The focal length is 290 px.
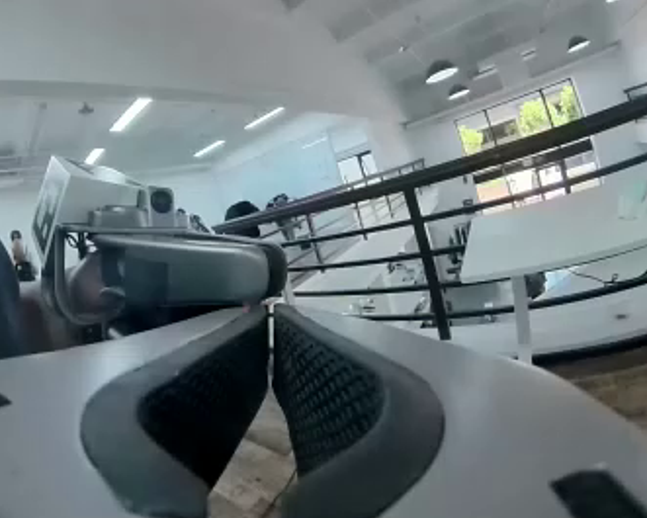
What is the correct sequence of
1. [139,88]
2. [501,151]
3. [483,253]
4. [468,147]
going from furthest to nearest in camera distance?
[468,147]
[139,88]
[501,151]
[483,253]

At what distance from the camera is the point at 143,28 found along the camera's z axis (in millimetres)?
1712

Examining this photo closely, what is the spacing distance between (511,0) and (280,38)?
4844mm

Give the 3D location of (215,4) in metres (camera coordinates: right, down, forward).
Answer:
(-1.134, -2.754, 2.299)

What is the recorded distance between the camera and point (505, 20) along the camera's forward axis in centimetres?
481.7

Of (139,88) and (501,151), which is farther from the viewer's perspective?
(139,88)

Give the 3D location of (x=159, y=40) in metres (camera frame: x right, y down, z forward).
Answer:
(-1.453, -1.895, 1.873)

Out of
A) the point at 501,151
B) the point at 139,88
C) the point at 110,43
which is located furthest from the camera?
the point at 139,88

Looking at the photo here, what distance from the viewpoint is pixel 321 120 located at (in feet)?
19.700

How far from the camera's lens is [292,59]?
3.522 m

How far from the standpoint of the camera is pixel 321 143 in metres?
6.381

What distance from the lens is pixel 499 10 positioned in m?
4.447

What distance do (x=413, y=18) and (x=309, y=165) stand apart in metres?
3.830

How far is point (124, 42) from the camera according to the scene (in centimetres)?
160.2

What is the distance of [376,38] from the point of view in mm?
4848

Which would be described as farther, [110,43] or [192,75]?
[192,75]

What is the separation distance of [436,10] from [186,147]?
20.606 ft

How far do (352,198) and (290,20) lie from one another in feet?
11.906

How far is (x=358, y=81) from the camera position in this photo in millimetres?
5229

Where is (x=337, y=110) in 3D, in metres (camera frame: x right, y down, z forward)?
(0.298, -2.518, 4.660)

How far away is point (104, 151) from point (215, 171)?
2.804m

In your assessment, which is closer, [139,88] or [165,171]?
[139,88]

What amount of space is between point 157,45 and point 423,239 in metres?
2.657
